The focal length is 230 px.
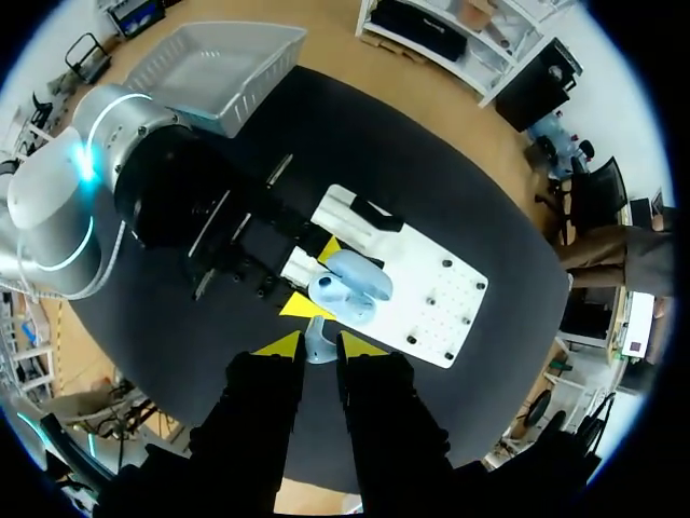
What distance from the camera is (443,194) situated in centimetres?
31.9

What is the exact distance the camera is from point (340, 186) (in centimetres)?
29.9

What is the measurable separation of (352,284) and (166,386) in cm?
36.3

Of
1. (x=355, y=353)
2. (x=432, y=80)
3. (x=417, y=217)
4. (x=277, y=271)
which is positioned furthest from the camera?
(x=432, y=80)

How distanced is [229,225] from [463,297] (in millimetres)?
329

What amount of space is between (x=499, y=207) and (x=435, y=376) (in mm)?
315

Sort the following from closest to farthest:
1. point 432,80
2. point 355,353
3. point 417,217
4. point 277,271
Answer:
point 355,353
point 277,271
point 417,217
point 432,80

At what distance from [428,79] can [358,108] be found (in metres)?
1.492

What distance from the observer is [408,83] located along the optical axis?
3.820 ft

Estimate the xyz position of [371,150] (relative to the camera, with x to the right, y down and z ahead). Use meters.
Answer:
(0.061, -0.151, 0.313)

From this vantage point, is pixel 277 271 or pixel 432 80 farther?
pixel 432 80

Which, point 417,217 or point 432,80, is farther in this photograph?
point 432,80

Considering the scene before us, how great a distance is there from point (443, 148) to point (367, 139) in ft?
0.456

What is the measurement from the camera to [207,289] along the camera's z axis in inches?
10.83

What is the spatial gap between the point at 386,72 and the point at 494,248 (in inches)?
57.97

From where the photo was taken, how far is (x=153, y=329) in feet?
0.853

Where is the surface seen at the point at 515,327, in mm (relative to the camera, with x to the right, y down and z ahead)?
(360, 146, 315)

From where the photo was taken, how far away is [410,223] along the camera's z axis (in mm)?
309

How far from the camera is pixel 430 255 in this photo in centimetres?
30.4

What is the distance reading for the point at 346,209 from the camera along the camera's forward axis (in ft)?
0.973

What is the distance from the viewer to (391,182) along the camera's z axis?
31.2cm

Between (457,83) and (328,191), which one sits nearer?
(328,191)

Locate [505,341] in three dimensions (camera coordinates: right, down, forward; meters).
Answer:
(0.329, 0.168, 0.311)
